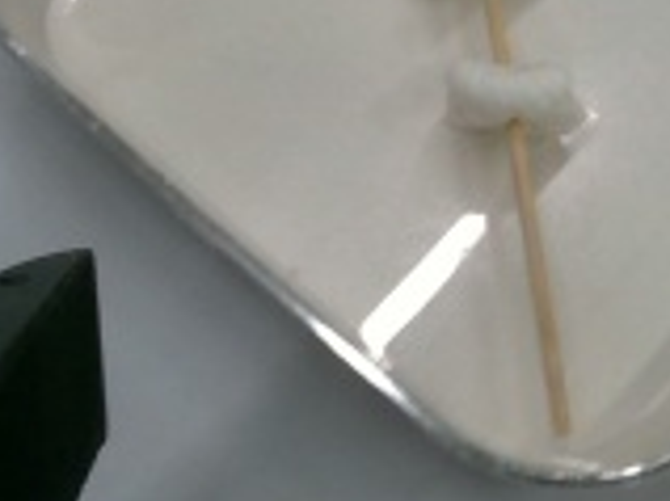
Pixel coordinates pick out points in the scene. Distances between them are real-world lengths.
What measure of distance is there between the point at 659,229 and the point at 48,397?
0.378ft

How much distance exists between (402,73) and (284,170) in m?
0.031

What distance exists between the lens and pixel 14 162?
0.162 m

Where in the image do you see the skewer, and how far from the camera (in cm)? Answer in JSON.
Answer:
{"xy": [533, 233], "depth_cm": 15.8}

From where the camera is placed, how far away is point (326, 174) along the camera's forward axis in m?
0.163

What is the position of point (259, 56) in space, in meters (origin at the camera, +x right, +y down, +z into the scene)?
(-0.015, -0.037, 0.174)

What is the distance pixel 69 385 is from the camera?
0.090 m

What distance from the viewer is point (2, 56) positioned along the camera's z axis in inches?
6.80

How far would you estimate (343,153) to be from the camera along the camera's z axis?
0.166 m

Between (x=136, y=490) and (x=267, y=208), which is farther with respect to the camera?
(x=267, y=208)

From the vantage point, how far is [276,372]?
14.7 centimetres

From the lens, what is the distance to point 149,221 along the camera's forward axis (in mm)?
159

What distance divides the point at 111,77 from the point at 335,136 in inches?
1.70

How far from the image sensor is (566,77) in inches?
6.47

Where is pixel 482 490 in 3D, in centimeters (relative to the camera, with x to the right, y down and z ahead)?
(2.3, 3.7, 14.1)

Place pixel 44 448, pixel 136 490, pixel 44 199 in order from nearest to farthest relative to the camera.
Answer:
pixel 44 448 → pixel 136 490 → pixel 44 199

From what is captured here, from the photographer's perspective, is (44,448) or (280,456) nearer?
(44,448)

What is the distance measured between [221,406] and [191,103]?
58 millimetres
